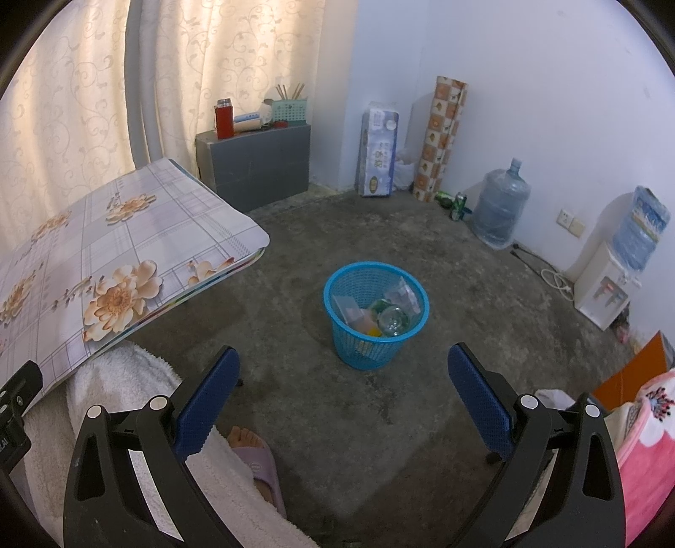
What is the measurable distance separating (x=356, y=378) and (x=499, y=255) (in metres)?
0.990

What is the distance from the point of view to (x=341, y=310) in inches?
27.51

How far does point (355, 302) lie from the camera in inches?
28.71

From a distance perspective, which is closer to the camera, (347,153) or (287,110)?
(287,110)

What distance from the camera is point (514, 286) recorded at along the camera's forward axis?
3.339ft

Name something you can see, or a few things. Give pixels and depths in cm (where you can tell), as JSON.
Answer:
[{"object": "slipper", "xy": [257, 460]}, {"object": "dispenser", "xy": [608, 291]}, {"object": "blue mesh wastebasket", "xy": [376, 314]}, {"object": "tissue pack", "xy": [378, 150], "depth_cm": 128.0}, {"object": "water jug", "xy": [500, 209]}, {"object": "grey cabinet", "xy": [257, 165], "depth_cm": 113.7}]

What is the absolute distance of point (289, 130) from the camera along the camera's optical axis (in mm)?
1131

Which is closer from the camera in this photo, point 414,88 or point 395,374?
point 395,374

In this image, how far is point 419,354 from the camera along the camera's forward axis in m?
0.753

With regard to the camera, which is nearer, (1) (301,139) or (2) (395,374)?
(2) (395,374)

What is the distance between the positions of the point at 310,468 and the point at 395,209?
4.127ft

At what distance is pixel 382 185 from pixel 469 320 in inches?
35.38

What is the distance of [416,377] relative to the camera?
0.699 m

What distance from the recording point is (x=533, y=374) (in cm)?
69.9

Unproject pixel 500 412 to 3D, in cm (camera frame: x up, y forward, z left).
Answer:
(-4.0, 6.1, -4.6)

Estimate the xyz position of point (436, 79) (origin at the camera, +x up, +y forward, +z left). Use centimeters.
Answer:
(113.8, 110.8, -52.3)

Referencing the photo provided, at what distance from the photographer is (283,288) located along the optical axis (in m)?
0.904

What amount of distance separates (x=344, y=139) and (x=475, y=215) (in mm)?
817
